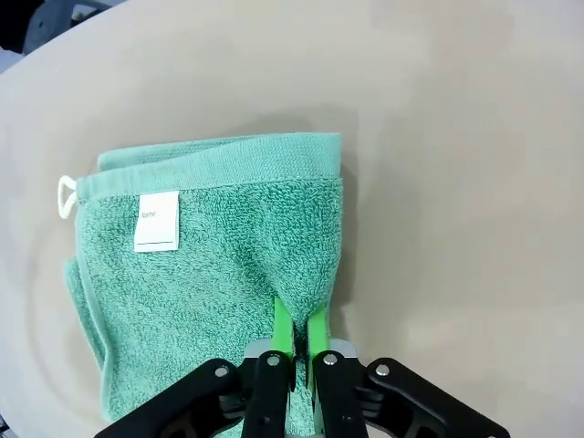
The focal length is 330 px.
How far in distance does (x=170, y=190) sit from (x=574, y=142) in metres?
0.209

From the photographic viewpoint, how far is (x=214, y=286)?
147mm

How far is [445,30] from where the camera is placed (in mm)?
137

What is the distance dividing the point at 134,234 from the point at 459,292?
16.7 centimetres

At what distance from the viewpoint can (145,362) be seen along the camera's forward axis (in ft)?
0.530

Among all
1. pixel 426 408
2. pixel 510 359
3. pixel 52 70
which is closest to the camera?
pixel 426 408

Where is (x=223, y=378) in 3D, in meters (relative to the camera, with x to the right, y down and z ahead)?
(-0.022, 0.047, 0.093)

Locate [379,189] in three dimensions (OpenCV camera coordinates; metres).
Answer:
(0.042, -0.018, 0.158)

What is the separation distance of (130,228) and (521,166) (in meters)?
0.200

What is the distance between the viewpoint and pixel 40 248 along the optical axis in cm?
24.5

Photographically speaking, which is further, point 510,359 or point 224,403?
point 510,359

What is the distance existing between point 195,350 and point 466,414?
5.06 inches

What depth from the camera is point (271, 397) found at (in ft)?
0.280

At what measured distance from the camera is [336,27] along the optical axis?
0.152 m

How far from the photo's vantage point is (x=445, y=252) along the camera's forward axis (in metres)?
0.152

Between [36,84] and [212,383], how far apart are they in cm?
31.8

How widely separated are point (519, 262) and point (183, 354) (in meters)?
0.179

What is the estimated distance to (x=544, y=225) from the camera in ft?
0.441

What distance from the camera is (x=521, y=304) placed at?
14.2 centimetres

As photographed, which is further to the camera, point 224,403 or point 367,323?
point 367,323

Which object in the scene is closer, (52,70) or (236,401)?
(236,401)

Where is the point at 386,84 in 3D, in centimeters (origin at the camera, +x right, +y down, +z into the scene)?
(4.6, -7.0, 15.0)

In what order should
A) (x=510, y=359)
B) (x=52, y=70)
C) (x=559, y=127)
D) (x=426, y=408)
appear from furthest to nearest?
(x=52, y=70)
(x=510, y=359)
(x=559, y=127)
(x=426, y=408)
